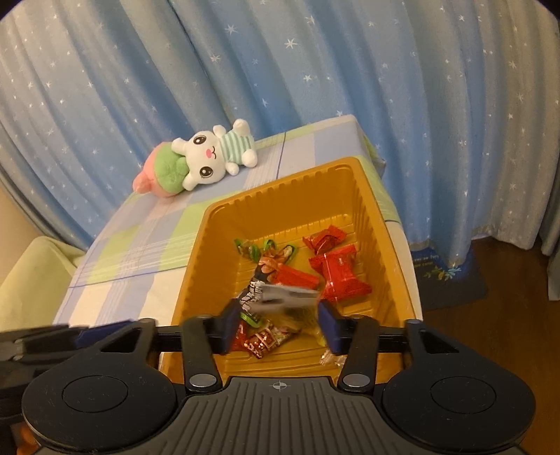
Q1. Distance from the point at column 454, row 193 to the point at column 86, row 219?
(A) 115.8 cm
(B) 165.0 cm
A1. (B) 165.0 cm

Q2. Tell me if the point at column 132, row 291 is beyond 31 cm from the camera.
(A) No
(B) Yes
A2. (B) Yes

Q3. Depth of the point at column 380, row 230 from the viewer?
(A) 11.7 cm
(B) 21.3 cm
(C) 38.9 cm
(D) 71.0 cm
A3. (B) 21.3 cm

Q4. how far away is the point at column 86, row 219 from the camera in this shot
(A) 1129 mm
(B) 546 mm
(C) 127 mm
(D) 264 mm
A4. (A) 1129 mm

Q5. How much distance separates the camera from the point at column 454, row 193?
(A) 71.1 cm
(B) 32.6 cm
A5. (A) 71.1 cm

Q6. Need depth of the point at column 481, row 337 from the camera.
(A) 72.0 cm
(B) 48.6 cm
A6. (A) 72.0 cm

